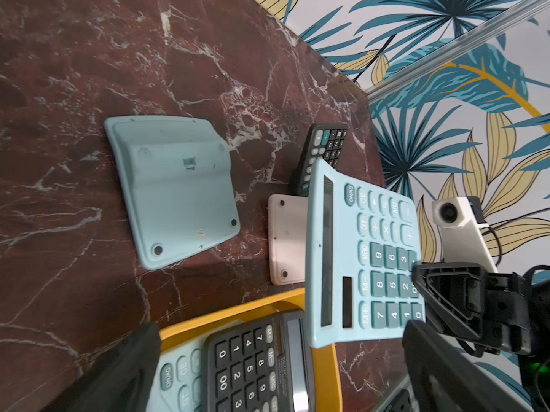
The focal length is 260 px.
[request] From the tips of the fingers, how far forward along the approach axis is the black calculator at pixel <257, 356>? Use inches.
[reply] around 4.0 inches
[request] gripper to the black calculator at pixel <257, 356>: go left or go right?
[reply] left
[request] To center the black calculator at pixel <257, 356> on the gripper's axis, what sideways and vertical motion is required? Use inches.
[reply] left 1.0 inches / down 7.0 inches
